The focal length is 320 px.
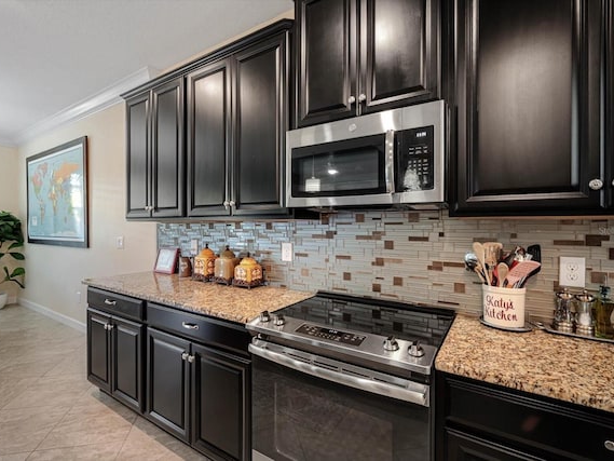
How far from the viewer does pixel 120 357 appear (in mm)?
2091

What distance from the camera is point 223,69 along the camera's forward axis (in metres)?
1.97

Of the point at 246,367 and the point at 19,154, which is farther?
the point at 19,154

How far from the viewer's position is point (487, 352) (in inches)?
42.8

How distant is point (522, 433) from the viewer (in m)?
0.92

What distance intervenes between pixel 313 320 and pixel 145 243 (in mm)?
2206

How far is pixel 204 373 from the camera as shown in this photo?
5.36 feet

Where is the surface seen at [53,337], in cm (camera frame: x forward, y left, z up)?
(371, 300, -126)

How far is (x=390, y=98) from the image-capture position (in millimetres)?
1374

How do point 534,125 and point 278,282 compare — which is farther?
point 278,282

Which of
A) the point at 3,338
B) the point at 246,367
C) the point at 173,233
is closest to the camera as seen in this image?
the point at 246,367

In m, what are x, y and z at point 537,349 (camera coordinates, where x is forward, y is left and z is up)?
(1.11, -0.77, -0.40)

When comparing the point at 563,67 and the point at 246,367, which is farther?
the point at 246,367

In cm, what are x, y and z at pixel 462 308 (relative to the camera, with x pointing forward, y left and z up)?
(157, -73, -37)

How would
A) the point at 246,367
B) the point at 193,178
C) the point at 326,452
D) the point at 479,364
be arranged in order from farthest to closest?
the point at 193,178 > the point at 246,367 > the point at 326,452 > the point at 479,364

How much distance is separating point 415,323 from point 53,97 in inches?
170

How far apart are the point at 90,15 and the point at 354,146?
206cm

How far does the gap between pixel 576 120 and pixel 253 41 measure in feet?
5.13

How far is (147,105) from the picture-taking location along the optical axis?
2422 millimetres

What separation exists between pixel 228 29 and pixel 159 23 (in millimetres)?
468

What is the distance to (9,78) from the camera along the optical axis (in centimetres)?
299

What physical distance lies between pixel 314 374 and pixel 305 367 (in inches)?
1.6

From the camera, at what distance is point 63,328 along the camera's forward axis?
4.02 m
